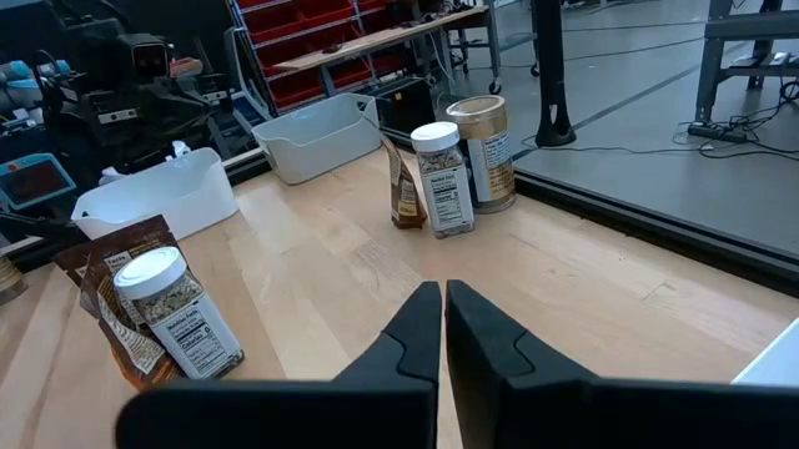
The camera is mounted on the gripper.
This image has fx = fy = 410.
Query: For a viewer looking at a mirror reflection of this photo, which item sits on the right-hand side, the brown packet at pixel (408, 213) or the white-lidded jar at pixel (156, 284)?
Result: the white-lidded jar
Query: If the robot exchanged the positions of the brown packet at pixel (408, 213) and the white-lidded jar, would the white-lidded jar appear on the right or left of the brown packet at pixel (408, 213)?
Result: right
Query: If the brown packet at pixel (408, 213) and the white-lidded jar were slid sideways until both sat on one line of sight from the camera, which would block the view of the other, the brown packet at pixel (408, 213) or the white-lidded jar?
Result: the white-lidded jar
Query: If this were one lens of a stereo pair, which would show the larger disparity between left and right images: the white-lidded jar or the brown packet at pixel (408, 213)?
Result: the white-lidded jar
